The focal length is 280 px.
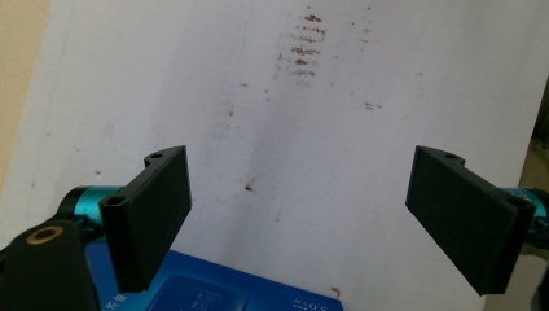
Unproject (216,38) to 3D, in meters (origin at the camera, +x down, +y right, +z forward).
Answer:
(-0.117, -0.058, 0.280)

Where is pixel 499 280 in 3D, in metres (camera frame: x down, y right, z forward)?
(0.030, 0.054, 0.067)

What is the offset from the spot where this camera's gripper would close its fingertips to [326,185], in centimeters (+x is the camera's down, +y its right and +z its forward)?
(2.3, 4.2, 16.5)

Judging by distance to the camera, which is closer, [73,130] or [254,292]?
[254,292]

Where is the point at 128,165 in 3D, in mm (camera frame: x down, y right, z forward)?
(10, -147, 283)

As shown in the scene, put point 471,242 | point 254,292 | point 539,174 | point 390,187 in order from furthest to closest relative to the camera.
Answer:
1. point 539,174
2. point 390,187
3. point 254,292
4. point 471,242

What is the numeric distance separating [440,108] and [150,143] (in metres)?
0.291

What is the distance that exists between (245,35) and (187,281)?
23.6 centimetres

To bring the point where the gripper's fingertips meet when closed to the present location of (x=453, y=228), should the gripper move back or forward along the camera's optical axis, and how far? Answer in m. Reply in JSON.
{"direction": "back", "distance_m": 0.034}

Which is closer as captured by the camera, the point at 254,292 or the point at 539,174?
the point at 254,292

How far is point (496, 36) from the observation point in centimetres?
27.5

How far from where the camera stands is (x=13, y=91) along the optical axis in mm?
287

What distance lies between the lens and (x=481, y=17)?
27.5 cm

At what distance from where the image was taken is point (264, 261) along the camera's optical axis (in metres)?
0.280

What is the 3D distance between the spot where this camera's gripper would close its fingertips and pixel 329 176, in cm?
17.1

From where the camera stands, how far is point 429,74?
276 mm

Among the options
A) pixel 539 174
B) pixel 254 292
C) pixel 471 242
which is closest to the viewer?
pixel 471 242

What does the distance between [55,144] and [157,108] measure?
0.112 meters

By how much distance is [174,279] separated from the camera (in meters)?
0.239

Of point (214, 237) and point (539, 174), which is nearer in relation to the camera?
point (214, 237)

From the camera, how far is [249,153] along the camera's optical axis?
11.03 inches

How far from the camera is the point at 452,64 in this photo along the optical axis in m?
0.276

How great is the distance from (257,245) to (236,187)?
62 mm

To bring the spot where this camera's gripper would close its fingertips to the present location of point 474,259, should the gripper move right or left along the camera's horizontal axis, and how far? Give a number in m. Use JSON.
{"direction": "right", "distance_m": 0.042}

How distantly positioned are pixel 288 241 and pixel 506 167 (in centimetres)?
22.8

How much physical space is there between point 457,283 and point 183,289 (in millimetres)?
261

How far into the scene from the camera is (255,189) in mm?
280
